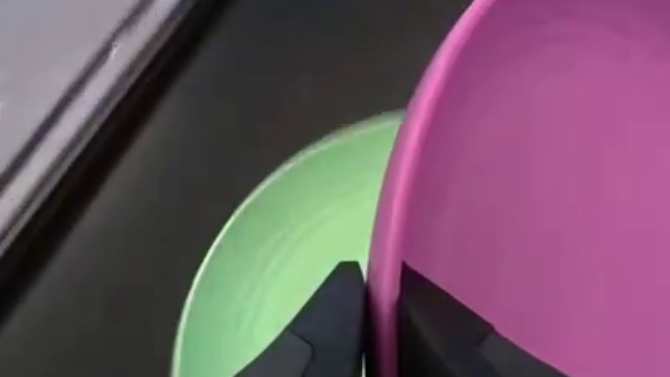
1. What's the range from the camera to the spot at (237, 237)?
28.9 centimeters.
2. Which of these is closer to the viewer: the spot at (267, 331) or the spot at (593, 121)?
The spot at (593, 121).
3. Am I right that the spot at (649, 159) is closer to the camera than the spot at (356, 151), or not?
Yes.
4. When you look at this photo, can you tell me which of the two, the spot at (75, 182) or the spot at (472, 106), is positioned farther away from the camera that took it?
The spot at (75, 182).
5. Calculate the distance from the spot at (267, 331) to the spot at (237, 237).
5.3 centimeters.
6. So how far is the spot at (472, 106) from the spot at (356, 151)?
19.0 centimeters.
